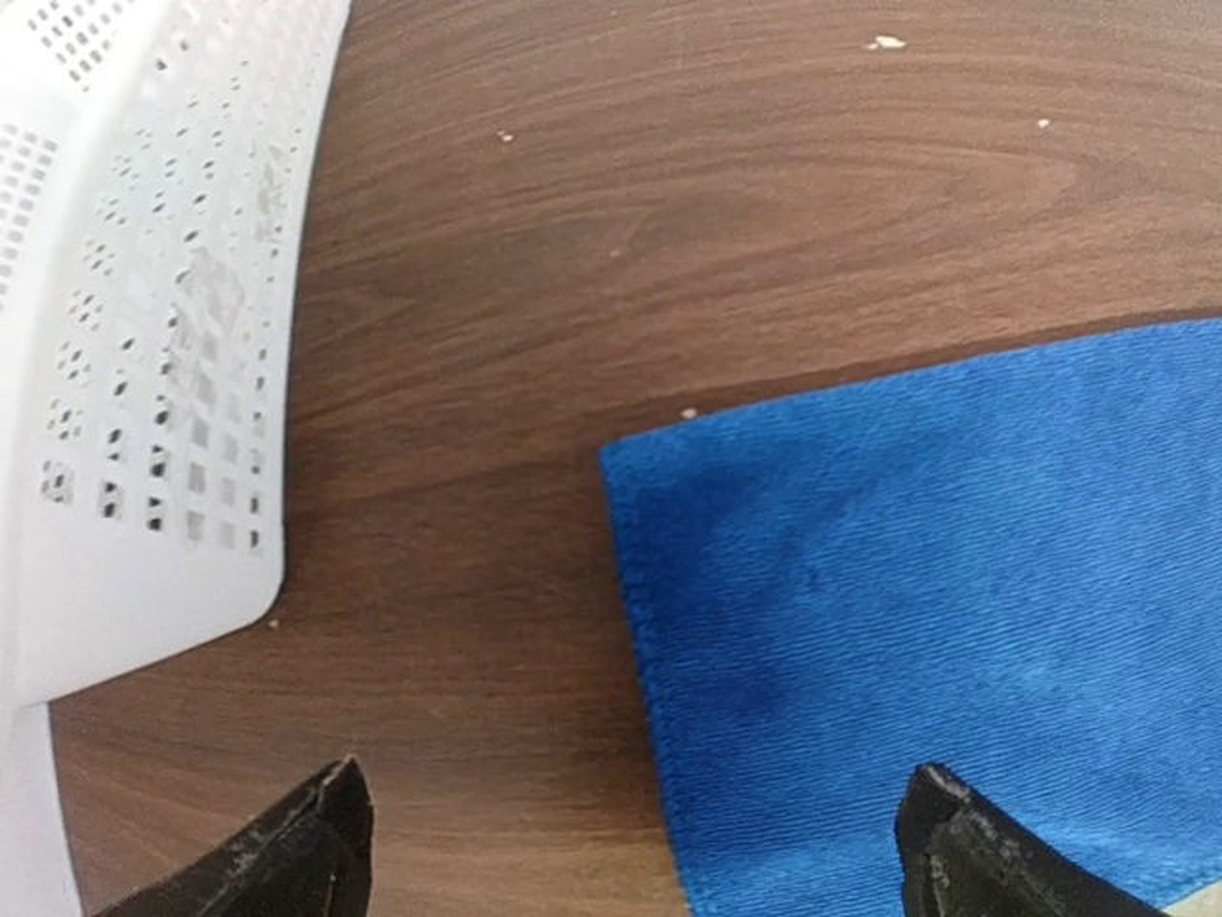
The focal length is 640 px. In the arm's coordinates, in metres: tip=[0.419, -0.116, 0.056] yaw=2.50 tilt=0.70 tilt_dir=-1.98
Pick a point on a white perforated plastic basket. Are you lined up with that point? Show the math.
White perforated plastic basket: pixel (159, 119)
Going straight down, the gripper lands at: (667, 766)
Offset right in the picture ≈ -0.093 m
Offset up in the picture ≈ 0.126 m
Picture right, in the arm's axes = (cos(yaw), sin(yaw)) = (cos(2.50), sin(2.50)) = (-0.801, 0.598)
Picture up, in the arm's axes = (-sin(yaw), cos(yaw)) = (-0.598, -0.801)
Move = offset right × picture right + offset up × picture up = -0.093 × (-0.801, 0.598) + 0.126 × (-0.598, -0.801) = (-0.001, -0.157) m
New position = tip + move = (0.419, -0.116) + (-0.001, -0.157) = (0.418, -0.273) m
Length of the move = √((-0.001)² + (-0.157)²) = 0.157 m
Lined up (within 0.02 m)? 0.157 ≥ 0.02, so no
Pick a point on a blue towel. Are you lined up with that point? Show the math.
Blue towel: pixel (951, 564)
Going straight down, the gripper lands at: (667, 766)
Offset right in the picture ≈ 0.063 m
Offset up in the picture ≈ 0.042 m
Picture right, in the arm's axes = (cos(yaw), sin(yaw)) = (cos(2.50), sin(2.50)) = (-0.801, 0.598)
Picture up, in the arm's axes = (-sin(yaw), cos(yaw)) = (-0.598, -0.801)
Move = offset right × picture right + offset up × picture up = 0.063 × (-0.801, 0.598) + 0.042 × (-0.598, -0.801) = (-0.076, 0.004) m
New position = tip + move = (0.419, -0.116) + (-0.076, 0.004) = (0.343, -0.112) m
Length of the move = √((-0.076)² + 0.004²) = 0.076 m
Lined up (within 0.02 m)? 0.076 ≥ 0.02, so no
